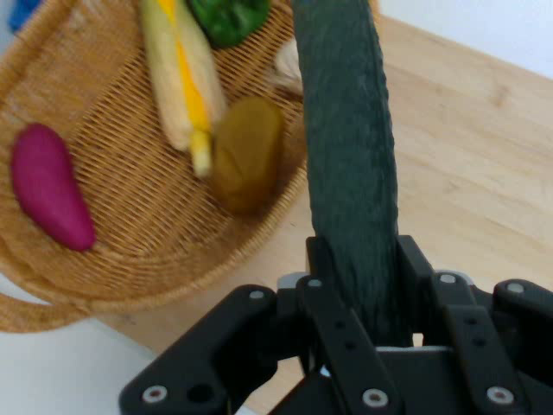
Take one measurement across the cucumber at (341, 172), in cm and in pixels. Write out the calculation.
True size ≈ 3.2 cm
Endpoints: (309, 176), (396, 168)
Apparent size = √((396 − 309)² + (176 − 168)²) = 87 px
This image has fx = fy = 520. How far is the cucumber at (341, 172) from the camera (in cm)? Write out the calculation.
Distance = focal length × true size ÷ apparent size = 520 × 3.2 ÷ 87 = 19.1 cm
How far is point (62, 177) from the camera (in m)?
0.417
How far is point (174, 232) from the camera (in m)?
0.434
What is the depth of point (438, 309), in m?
0.131
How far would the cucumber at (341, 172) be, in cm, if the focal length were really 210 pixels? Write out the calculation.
Distance = focal length × true size ÷ apparent size = 210 × 3.2 ÷ 87 = 7.7 cm
